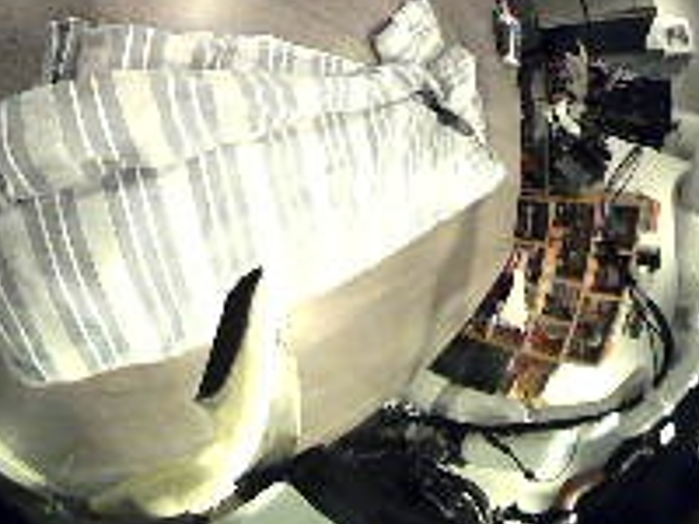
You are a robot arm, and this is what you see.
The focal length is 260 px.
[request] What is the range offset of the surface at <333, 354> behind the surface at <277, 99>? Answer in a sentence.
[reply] The surface at <333, 354> is more remote from the camera than the surface at <277, 99> by 0.19 m.
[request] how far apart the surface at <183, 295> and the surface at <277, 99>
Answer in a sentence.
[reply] The surface at <277, 99> lies at a distance from the surface at <183, 295> of about 0.16 m.
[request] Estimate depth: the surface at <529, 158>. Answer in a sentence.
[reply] The distance between the lens and the surface at <529, 158> is 1.89 m.
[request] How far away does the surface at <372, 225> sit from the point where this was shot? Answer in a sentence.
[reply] Measured from the camera, the surface at <372, 225> is 0.29 m away.
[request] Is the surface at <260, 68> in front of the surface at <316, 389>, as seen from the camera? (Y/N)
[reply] Y
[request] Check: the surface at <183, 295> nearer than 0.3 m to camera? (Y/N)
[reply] Y
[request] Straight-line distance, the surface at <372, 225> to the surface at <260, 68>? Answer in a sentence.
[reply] The real-world distance between the surface at <372, 225> and the surface at <260, 68> is approximately 0.20 m.
